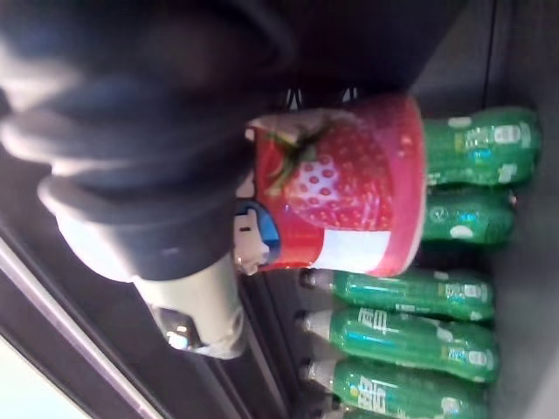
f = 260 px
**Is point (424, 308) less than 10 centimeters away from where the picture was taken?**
no

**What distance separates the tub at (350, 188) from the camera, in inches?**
~4.4 inches

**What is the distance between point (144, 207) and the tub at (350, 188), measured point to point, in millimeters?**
~81 millimeters

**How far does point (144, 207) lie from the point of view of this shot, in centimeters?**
~6.3 centimeters

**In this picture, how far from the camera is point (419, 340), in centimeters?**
~26.4 centimeters

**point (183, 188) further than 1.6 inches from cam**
yes

